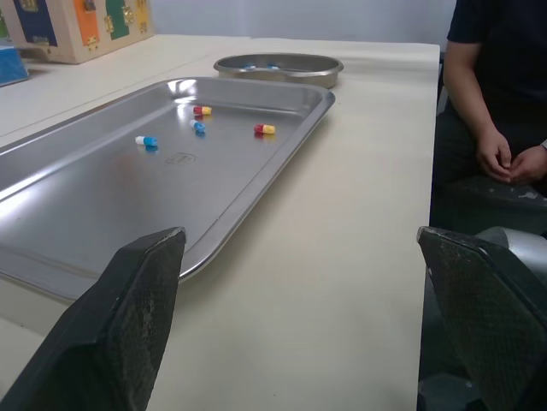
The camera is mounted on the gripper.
What depth would a depth sensor at the camera report for the person near (x=503, y=157) in millimeters? A rough figure will do. Don't use digits. Answer: eight hundred eighty millimetres
camera to the surface at (x=467, y=187) distance pls
Measure in millimeters. A rough figure will do. Don't use digits. Answer: nine hundred sixty-five millimetres
What's the depth of the surface at (x=382, y=287) in this frame in millimeters? A rough figure will do. Don't use digits. Answer: one hundred fifty-eight millimetres
What distance is the surface at (x=340, y=123) from the camera at in millimeters? A rough figure will do. Don't use digits. Answer: three hundred twenty-five millimetres
